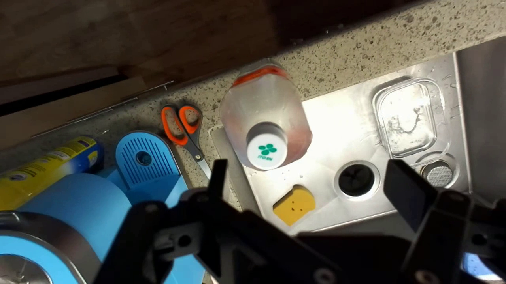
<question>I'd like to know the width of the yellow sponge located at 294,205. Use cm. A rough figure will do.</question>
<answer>~7cm</answer>
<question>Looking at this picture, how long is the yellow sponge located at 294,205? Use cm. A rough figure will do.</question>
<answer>~10cm</answer>
